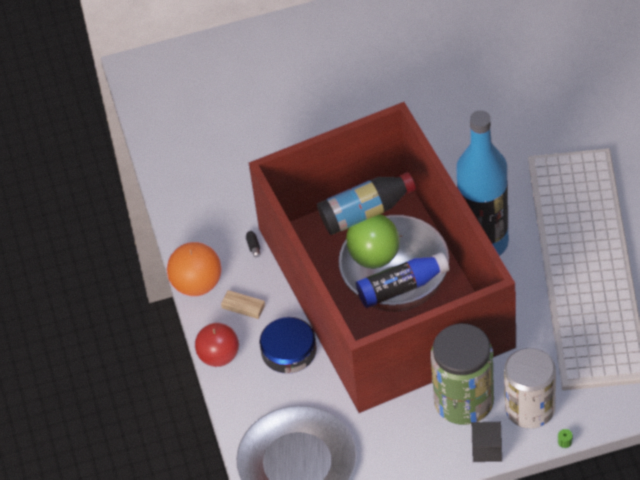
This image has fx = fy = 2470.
Estimate the distance between the camera and the can at (530, 388). [meters]
roughly 3.52 meters
Guess how far the plug at (253, 243) is from the lens. [meters]
roughly 3.82 meters
Report the point-to-point distance between the surface at (401, 363) and the plug at (253, 243). [meters]
roughly 0.36 meters
